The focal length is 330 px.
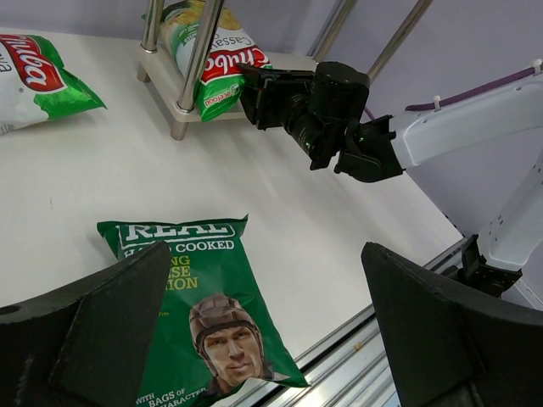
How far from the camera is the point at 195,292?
35.6 cm

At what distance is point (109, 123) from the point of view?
1.765ft

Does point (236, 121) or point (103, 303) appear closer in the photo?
point (103, 303)

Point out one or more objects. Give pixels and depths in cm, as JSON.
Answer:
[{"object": "REAL bag", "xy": [198, 314], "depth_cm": 34.6}]

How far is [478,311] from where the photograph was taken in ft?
0.24

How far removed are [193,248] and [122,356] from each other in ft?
0.93

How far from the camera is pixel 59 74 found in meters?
0.45

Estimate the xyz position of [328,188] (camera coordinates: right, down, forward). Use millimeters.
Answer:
(114, -37, 676)

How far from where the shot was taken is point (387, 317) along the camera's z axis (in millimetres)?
121

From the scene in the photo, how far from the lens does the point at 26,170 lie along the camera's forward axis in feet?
1.41

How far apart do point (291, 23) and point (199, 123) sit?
19.94 inches

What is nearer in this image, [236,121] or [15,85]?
[15,85]

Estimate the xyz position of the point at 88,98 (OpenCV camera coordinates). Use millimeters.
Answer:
(-265, -155, 472)

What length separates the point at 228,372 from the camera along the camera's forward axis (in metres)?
0.32

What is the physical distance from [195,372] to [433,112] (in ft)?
1.25

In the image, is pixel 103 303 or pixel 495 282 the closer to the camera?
pixel 103 303

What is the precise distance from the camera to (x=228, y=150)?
0.62 meters

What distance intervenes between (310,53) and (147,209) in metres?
0.84
